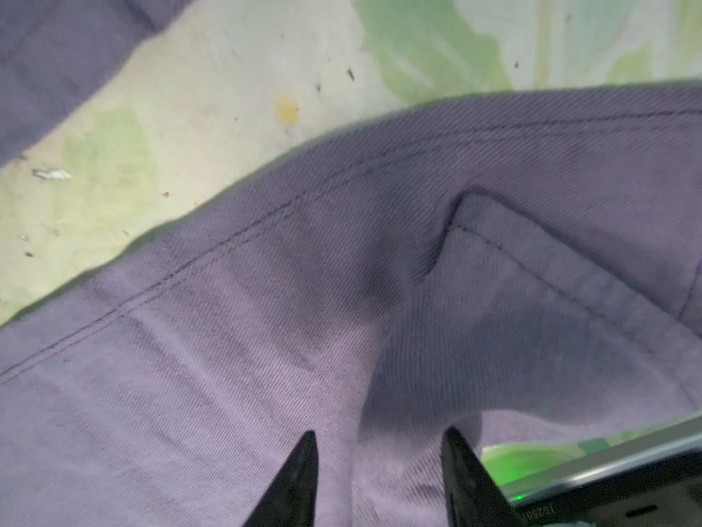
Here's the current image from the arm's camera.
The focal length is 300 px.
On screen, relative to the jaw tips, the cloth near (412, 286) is higher.
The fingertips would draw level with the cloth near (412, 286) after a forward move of 0.035 metres.
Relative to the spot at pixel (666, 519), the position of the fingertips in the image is higher.
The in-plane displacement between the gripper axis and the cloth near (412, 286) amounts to 0.015 metres to the right and 0.032 metres up.
